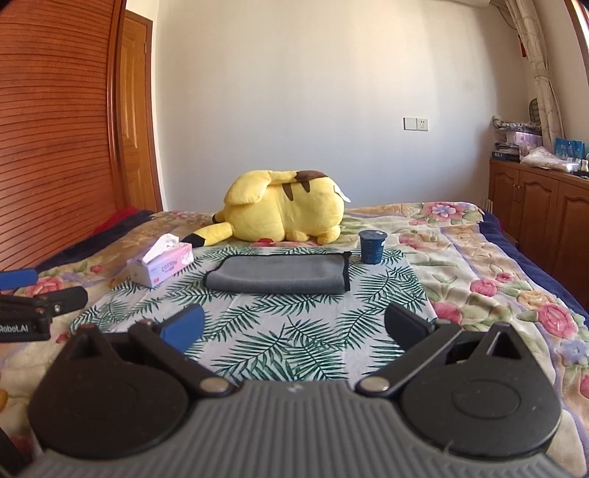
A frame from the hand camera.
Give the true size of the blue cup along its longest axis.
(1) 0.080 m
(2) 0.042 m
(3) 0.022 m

1

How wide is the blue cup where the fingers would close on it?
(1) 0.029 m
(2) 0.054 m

2

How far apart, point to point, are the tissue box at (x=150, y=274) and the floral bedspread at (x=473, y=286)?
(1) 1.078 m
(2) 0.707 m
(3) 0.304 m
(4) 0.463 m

2

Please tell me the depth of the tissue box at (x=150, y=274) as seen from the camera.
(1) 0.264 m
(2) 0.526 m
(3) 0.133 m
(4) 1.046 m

2

